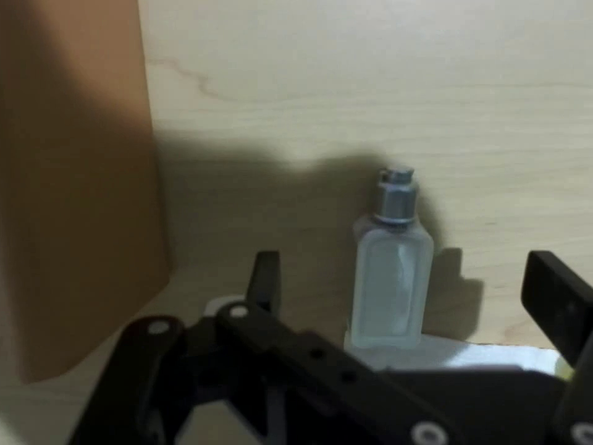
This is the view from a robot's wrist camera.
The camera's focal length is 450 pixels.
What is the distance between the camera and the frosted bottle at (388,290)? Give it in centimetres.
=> About 18.4 centimetres
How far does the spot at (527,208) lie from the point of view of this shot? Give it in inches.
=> About 7.7 inches
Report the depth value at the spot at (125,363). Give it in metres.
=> About 0.096 metres
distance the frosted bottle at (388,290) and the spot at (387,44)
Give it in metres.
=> About 0.096 metres
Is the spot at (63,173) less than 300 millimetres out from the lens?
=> Yes
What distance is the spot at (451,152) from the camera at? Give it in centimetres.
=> About 18.7 centimetres
